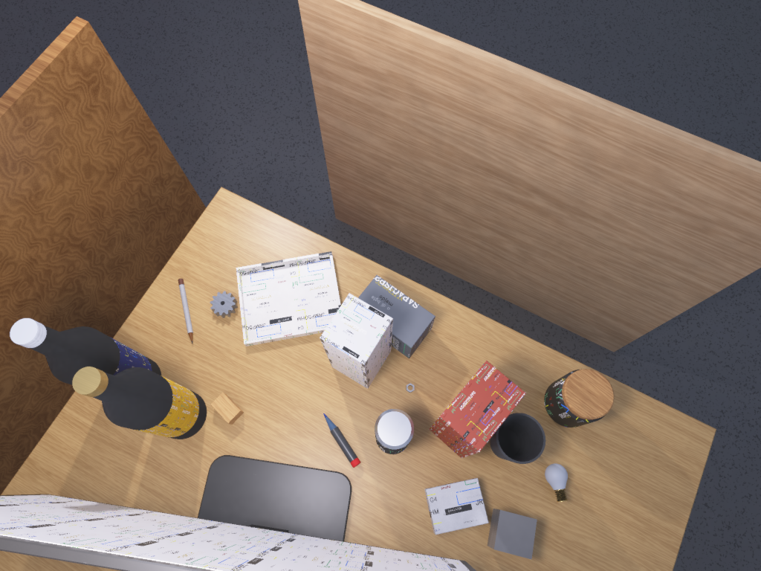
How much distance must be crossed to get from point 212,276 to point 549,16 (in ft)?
5.819

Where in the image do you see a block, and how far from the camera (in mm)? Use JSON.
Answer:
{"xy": [227, 408], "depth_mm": 847}

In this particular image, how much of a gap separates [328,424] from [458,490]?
220 millimetres

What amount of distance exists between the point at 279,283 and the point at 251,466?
11.81 inches

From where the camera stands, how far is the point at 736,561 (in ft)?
4.704

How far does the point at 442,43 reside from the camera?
0.904 metres

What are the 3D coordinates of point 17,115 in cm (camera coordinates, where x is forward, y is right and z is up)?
(69.4, -46.2, 21.6)

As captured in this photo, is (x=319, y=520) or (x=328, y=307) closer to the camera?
(x=319, y=520)

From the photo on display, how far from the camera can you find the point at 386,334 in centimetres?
74.8

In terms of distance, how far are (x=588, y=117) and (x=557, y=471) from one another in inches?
21.96

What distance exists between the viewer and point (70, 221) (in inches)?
33.90

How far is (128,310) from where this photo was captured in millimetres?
1119

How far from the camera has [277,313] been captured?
3.023 ft

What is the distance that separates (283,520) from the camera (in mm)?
805

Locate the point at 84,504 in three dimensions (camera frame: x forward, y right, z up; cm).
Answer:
(64.0, -34.7, -25.7)

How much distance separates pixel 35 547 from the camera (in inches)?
14.77

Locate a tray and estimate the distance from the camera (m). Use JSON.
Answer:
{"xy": [287, 297], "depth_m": 0.931}

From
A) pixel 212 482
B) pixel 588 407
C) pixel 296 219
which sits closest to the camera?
pixel 588 407

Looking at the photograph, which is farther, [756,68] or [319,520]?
[756,68]
